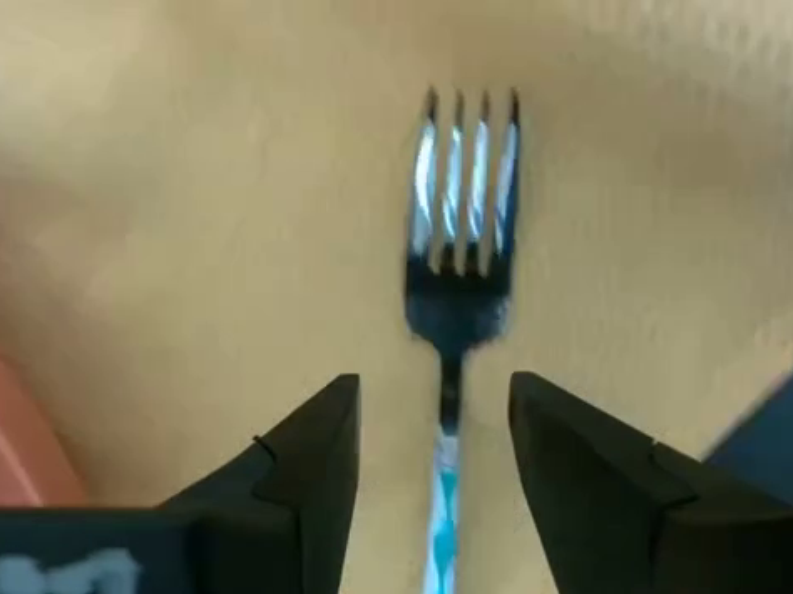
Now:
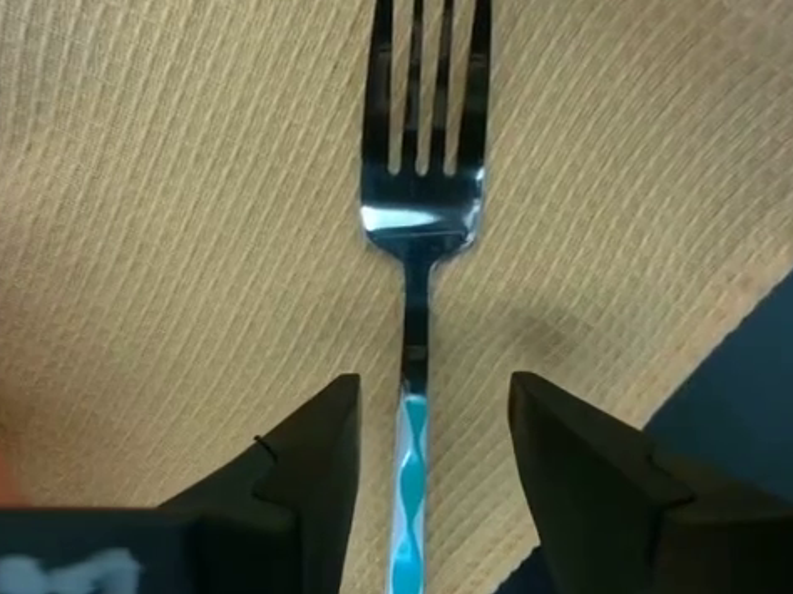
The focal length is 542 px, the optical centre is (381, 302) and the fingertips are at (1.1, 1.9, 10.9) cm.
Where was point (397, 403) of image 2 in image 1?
[435, 475]
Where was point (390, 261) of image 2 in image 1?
[430, 352]
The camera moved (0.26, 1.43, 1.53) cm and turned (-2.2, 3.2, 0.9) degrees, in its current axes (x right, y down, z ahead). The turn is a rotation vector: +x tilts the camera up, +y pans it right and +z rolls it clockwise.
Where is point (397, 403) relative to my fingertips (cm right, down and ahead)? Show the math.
Match in image 1: (435, 475)
Lens distortion: small
Corrected for the turn = (435, 475) rotated by (2.2, -3.2, -0.9) degrees = (407, 451)
Disparity in y = 451 - 403 = 48 px
Pixels from centre = 451 - 302 = 149 px
Depth = (focal length * move down - pixels from centre * move ahead) / disparity = (542 * 1.43 - 149 * 1.53) / 48 = (775.06 - 227.97) / 48 = 547.09 / 48 = 11.4 cm
Right of the camera = (x - centre x) * depth / focal length = (397 - 381) * 11.4 / 542 = 0.3 cm
Down from the camera = (y - centre y) * depth / focal length = (403 - 302) * 11.4 / 542 = 2.1 cm
From the fingertips = (right, down, depth) - fingertips = (0.3, 2.1, 11.4) - (1.1, 1.9, 10.9) = (-0.8, 0.2, 0.5) cm
Between the fingers? yes
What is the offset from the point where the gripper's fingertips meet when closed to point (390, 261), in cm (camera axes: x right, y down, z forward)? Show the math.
Match in image 1: (430, 352)
Lens distortion: small
Corrected for the turn = (430, 352) rotated by (2.2, -3.2, -0.9) degrees = (400, 330)
Disparity in y = 330 - 261 = 69 px
Pixels from centre = 330 - 302 = 28 px
Depth = (focal length * move down - pixels from centre * move ahead) / disparity = (542 * 1.43 - 28 * 1.53) / 69 = (775.06 - 42.84) / 69 = 732.22 / 69 = 10.6 cm
Right of the camera = (x - centre x) * depth / focal length = (390 - 381) * 10.6 / 542 = 0.2 cm
Down from the camera = (y - centre y) * depth / focal length = (261 - 302) * 10.6 / 542 = -0.8 cm
From the fingertips = (right, down, depth) - fingertips = (0.2, -0.8, 10.6) - (1.1, 1.9, 10.9) = (-0.9, -2.7, -0.3) cm
Between the fingers? no
